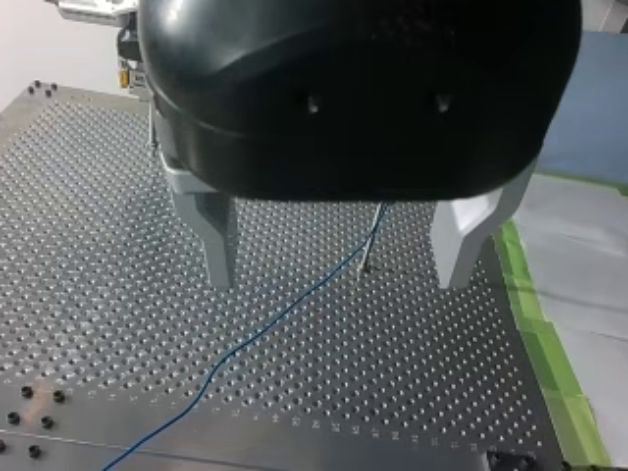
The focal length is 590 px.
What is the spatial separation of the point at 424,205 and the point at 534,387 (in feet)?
1.197

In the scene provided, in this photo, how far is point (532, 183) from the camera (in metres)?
1.099

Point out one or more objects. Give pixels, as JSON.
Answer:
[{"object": "cable", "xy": [263, 330]}, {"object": "thin post", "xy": [371, 244]}]

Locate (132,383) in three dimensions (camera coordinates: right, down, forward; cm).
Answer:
(-18.0, 14.7, 58.2)

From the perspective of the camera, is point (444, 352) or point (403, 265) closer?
point (444, 352)

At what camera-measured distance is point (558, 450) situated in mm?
612

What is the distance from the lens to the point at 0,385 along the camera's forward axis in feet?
1.812

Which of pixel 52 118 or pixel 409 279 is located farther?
pixel 52 118

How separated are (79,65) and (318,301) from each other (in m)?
1.133

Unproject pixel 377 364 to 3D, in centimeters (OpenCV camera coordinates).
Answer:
(7.1, 14.4, 66.4)

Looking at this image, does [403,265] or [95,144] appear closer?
[403,265]

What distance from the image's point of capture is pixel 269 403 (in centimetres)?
59.2

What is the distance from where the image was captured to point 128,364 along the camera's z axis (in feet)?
1.970

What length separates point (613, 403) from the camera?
2.237ft

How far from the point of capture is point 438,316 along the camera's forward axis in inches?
29.42

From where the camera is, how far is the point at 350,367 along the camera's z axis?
651 millimetres

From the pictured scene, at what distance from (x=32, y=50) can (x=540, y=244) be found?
51.34 inches

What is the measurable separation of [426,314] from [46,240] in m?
0.483
